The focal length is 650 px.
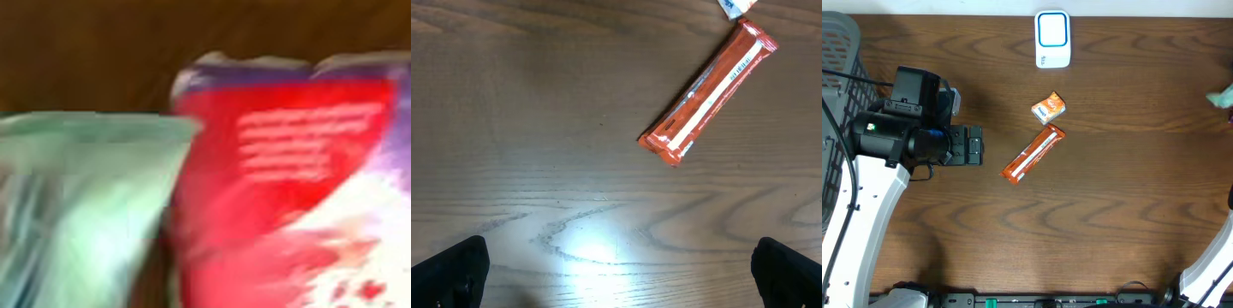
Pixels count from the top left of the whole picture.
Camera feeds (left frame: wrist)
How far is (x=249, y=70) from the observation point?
7.84 inches

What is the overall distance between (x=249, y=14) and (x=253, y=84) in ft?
0.228

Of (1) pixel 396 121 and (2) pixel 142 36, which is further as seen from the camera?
(2) pixel 142 36

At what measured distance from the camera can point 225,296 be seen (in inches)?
7.23

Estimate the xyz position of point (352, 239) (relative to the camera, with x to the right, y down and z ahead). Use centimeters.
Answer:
(4.1, 2.4, 18.6)

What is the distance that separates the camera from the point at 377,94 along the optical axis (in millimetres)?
195

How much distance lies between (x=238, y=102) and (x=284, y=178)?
26 mm

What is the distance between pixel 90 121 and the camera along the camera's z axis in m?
0.189

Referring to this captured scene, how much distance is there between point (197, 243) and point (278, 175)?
1.19 inches

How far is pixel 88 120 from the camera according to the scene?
7.48 inches

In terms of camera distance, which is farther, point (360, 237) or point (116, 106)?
point (116, 106)

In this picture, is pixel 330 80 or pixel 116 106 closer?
pixel 330 80

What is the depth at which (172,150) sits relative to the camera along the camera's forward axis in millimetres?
186

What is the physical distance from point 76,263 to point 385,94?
10.1 cm

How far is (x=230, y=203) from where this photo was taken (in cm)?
18.7

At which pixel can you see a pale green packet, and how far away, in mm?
(50, 304), 173 mm

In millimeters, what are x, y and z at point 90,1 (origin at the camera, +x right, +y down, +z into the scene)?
(-45, -58, 249)

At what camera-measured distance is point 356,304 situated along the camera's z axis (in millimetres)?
184
